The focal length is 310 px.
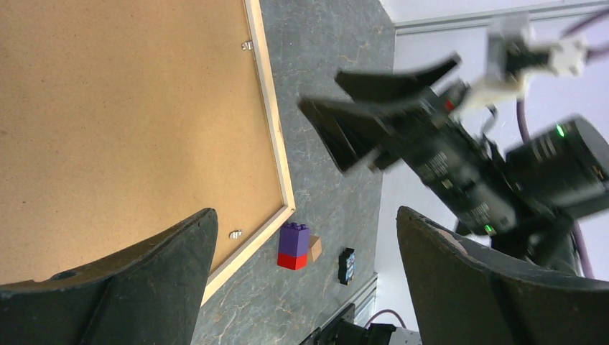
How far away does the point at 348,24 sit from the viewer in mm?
586

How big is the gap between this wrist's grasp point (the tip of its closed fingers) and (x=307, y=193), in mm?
360

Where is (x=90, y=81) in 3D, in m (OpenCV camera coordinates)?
(-0.152, -0.064, 0.214)

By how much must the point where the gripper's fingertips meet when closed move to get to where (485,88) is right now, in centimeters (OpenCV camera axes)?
(12.7, -7.9, 7.0)

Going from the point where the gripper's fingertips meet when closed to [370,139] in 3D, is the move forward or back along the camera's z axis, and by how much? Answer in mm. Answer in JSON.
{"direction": "forward", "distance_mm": 107}

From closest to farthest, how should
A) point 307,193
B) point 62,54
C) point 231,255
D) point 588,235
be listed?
point 62,54 → point 231,255 → point 307,193 → point 588,235

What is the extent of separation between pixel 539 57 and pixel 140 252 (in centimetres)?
23.9

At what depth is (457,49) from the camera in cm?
83.2

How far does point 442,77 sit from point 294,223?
279mm

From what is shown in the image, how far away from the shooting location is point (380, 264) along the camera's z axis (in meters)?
0.94

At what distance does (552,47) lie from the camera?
188mm

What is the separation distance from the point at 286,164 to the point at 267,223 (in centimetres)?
8.2

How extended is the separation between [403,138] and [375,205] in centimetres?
64.1

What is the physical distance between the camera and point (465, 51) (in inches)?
32.42

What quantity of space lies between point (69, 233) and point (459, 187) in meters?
0.30

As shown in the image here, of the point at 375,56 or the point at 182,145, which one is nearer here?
the point at 182,145

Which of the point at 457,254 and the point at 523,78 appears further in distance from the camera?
the point at 523,78

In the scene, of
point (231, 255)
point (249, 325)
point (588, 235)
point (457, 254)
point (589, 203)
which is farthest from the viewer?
point (588, 235)

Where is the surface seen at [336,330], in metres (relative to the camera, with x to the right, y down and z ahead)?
(0.058, 0.336, 0.660)

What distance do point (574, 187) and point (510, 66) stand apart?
99 millimetres

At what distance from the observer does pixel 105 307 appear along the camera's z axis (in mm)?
67

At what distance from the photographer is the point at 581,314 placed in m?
0.05

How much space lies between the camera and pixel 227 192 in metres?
0.34

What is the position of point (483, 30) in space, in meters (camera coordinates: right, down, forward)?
(0.454, -0.373, 0.802)

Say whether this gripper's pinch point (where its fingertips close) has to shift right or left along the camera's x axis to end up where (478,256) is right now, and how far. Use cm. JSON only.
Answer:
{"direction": "right", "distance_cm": 4.9}

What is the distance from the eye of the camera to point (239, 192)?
35.3 cm
